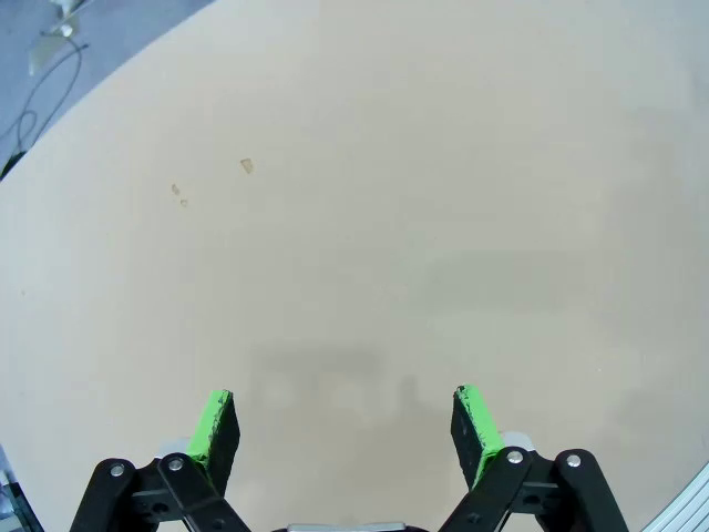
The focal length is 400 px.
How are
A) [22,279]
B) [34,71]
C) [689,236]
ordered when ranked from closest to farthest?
[689,236] < [22,279] < [34,71]

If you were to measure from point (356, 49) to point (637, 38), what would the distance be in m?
0.274

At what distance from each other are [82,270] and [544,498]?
34.2cm

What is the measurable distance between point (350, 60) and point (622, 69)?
0.782 feet

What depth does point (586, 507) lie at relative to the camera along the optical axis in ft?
0.236

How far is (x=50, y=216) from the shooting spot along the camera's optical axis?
293 mm

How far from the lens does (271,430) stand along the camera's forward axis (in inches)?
9.69

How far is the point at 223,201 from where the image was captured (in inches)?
10.85

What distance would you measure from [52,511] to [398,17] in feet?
1.786

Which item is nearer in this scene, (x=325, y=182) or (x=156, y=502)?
(x=156, y=502)

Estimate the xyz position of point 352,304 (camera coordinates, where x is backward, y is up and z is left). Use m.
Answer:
(-0.255, -0.021, 0.001)

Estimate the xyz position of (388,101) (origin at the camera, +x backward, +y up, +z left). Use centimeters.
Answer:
(-27.6, 12.5, -2.5)

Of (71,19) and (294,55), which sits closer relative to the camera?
(294,55)

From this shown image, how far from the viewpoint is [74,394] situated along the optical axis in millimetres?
264

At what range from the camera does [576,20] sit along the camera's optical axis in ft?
0.900

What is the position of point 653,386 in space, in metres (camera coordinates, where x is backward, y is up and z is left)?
(-0.224, -0.083, -0.216)

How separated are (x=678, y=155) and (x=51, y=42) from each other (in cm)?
240.1

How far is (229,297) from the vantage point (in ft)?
0.864

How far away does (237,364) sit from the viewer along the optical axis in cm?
25.6

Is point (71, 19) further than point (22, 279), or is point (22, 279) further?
point (71, 19)

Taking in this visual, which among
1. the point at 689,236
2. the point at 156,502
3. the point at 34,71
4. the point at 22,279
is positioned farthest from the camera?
the point at 34,71

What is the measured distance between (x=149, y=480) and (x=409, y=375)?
181mm

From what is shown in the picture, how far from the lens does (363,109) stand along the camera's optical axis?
0.907 feet
